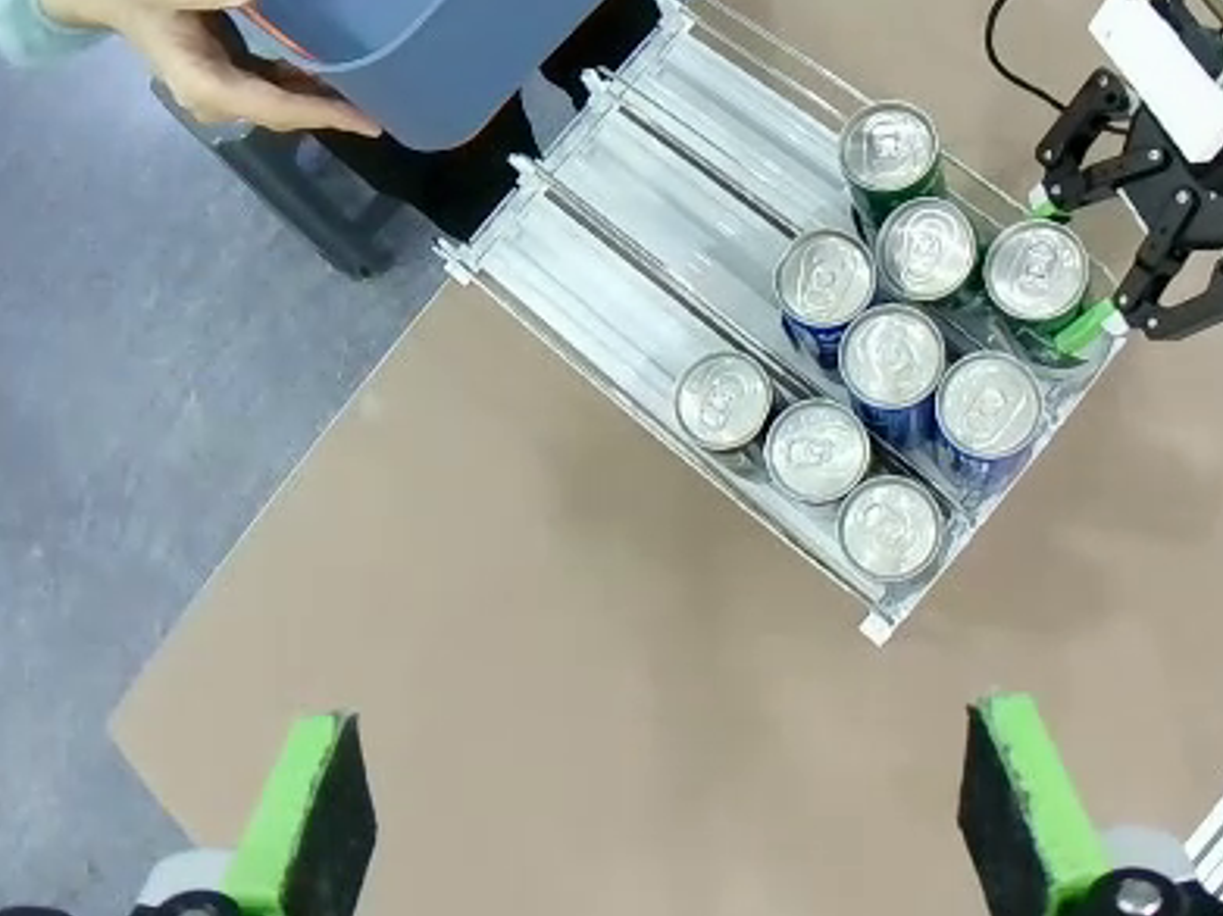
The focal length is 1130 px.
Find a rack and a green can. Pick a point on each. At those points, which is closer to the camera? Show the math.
Rack: at (633, 248), depth ≈ 72.9 cm
Green can: at (889, 148), depth ≈ 55.2 cm
Comparison: 55.2 < 72.9
Closer to the camera: green can
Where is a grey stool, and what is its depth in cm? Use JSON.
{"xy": [345, 254], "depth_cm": 172.5}
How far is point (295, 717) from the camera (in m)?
0.716
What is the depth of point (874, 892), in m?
0.610
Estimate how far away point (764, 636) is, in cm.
65.9
